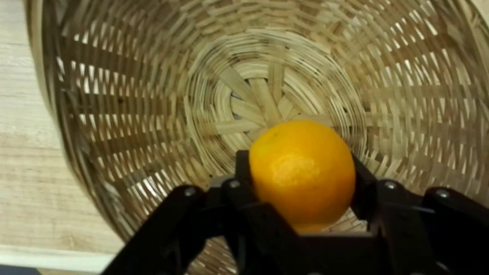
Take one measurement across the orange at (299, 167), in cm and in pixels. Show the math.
Actual size ≈ 5.5 cm
Edge pixels: (262, 134), (347, 209)
Size in pixels = √((347 - 262)² + (209 - 134)²) = 113 px
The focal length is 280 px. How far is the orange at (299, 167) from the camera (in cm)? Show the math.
Depth = focal length · actual size / size in pixels = 280 · 5.5 / 113 = 13.6 cm
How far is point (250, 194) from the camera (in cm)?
11.5
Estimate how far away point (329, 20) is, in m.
0.146
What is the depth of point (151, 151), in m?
0.159
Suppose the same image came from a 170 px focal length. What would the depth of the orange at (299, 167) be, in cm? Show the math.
Depth = focal length · actual size / size in pixels = 170 · 5.5 / 113 = 8.3 cm
